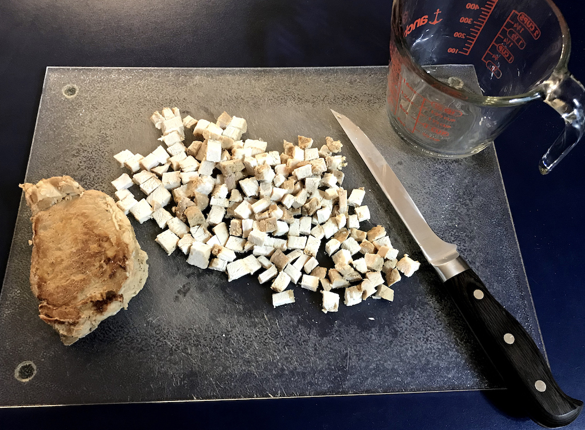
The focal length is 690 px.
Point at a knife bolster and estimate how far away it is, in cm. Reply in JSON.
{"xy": [451, 268], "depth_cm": 46.5}
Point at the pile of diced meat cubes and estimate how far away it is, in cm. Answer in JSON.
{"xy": [259, 211], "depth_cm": 48.5}
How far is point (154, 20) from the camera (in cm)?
60.2
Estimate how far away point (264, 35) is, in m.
0.60
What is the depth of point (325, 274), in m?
0.47
